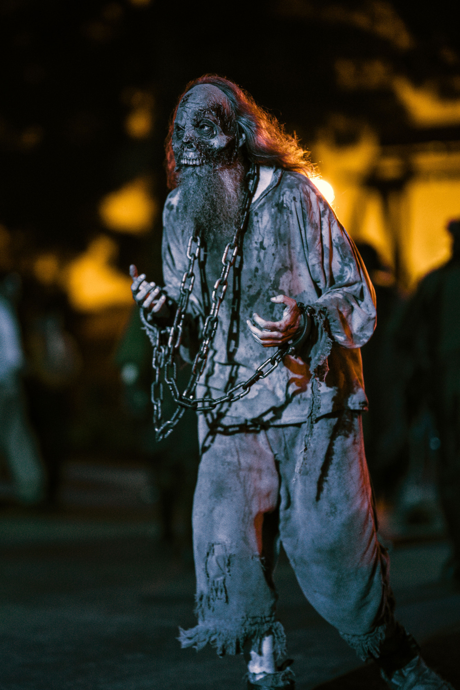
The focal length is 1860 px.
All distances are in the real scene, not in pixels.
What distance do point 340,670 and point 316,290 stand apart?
7.37 feet

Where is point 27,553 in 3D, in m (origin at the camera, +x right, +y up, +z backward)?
(-1.48, -1.52, -13.52)

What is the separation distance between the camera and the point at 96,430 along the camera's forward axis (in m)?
33.4

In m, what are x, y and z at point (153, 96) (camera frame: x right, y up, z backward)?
(-1.12, 3.66, -27.36)

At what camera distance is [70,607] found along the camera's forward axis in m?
10.00

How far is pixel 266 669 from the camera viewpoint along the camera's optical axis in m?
5.71

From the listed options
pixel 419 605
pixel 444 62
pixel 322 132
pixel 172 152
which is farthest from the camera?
pixel 322 132

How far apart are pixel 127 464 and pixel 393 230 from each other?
6.92 metres

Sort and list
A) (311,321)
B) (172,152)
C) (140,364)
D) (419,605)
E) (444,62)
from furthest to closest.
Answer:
(444,62) > (140,364) > (419,605) > (172,152) > (311,321)

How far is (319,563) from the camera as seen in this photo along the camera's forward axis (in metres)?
5.58

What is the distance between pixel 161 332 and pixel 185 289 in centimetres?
18

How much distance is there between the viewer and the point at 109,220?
3083 centimetres

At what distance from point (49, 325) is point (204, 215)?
14.0 m

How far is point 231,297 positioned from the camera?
5.88 meters

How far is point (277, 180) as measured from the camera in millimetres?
5840

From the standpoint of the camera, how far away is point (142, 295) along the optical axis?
5793mm

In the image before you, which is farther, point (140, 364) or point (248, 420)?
point (140, 364)

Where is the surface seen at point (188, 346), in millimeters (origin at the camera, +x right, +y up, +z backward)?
(-140, -6, -6223)

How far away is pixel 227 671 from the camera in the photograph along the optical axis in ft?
24.8

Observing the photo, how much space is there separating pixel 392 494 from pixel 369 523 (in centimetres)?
1045

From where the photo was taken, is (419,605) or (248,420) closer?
(248,420)

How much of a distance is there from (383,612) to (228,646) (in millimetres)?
502

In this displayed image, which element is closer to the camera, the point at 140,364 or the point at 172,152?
the point at 172,152
